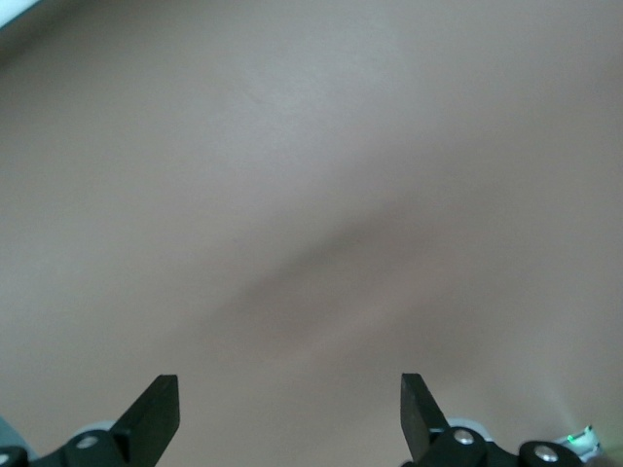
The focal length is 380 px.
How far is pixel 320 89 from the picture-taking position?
47.8 cm

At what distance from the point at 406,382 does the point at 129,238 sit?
47.6 cm

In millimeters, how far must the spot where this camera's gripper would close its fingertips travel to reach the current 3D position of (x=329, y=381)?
439

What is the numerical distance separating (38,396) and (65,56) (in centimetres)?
48.6

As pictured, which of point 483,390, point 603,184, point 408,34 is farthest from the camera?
point 483,390

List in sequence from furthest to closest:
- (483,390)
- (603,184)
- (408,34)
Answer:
(483,390) > (603,184) > (408,34)

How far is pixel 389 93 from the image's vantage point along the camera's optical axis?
0.48 m

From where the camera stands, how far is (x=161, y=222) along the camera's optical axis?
1.676 feet

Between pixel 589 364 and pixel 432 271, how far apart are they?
0.30 meters

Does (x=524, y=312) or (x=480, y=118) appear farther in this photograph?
(x=524, y=312)

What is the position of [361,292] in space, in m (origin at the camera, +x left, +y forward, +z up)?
(-0.067, 0.542, -0.078)

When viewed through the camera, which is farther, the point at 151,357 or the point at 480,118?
the point at 151,357

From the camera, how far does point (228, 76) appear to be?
1.545 feet

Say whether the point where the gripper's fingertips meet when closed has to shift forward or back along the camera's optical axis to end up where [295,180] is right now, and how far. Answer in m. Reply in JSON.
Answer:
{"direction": "forward", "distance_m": 0.339}

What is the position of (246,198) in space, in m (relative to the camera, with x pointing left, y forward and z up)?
(0.091, 0.507, 0.052)

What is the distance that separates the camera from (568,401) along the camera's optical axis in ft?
1.95

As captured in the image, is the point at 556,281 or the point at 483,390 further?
the point at 483,390

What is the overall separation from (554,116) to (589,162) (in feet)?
0.27

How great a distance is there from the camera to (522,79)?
48.1cm

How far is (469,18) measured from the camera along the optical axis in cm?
46.3

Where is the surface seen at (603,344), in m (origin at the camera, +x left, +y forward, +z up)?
(-0.440, 0.571, -0.164)

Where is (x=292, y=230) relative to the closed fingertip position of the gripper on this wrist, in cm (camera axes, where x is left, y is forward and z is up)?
(2.0, 35.4, 7.3)

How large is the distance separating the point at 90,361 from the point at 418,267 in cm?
50.0

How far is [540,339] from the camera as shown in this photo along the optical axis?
566mm

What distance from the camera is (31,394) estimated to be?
22.15 inches

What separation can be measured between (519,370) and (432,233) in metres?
0.26

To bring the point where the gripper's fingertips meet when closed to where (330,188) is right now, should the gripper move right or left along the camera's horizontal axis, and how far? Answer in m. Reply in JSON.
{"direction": "right", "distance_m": 0.032}
